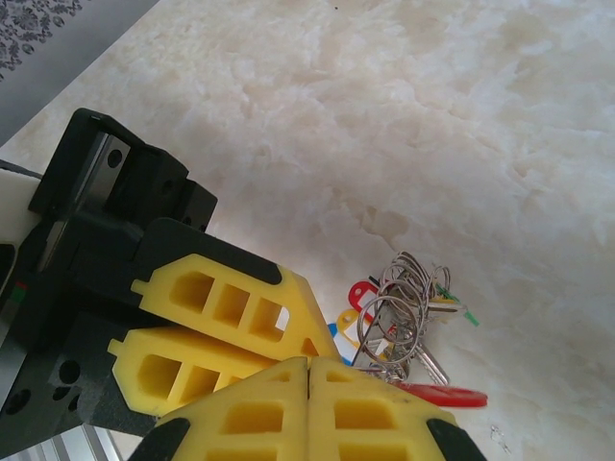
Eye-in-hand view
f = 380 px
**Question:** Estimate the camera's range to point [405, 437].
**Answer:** 59 mm

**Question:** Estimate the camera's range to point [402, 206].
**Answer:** 304 mm

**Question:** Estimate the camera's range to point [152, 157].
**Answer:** 131 mm

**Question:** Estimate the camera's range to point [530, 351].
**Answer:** 236 mm

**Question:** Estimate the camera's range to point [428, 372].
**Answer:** 251 mm

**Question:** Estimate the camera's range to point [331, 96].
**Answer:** 376 mm

